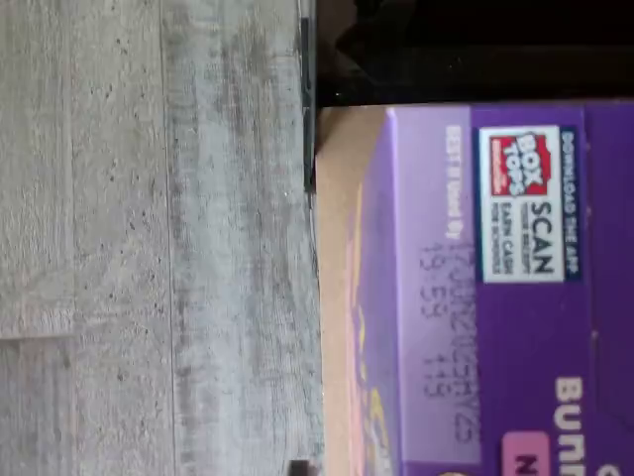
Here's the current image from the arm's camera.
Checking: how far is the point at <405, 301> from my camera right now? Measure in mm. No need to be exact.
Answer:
96
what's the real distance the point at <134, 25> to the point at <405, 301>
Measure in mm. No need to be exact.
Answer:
344
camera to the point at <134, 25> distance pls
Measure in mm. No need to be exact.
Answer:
376
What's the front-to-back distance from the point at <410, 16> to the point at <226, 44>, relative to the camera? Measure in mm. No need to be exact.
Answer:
152
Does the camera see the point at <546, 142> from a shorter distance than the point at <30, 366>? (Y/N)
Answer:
Y
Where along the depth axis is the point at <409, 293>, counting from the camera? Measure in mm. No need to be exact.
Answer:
96
